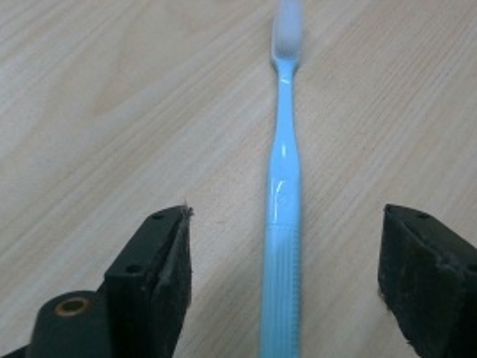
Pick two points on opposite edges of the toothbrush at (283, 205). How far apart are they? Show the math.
Real size ≈ 1.2 cm
Opposite edges: (266, 205), (300, 206)
Size in pixels = √((300 − 266)² + (206 − 205)²) = 34 px
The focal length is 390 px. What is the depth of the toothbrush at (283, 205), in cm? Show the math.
Depth = focal length × real size ÷ size in pixels = 390 × 1.2 ÷ 34 = 13.8 cm
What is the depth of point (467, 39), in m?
0.177
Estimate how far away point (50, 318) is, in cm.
6.3
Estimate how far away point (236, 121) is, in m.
0.159
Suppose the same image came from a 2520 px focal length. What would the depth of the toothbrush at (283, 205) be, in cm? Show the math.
Depth = focal length × real size ÷ size in pixels = 2520 × 1.2 ÷ 34 = 88.9 cm
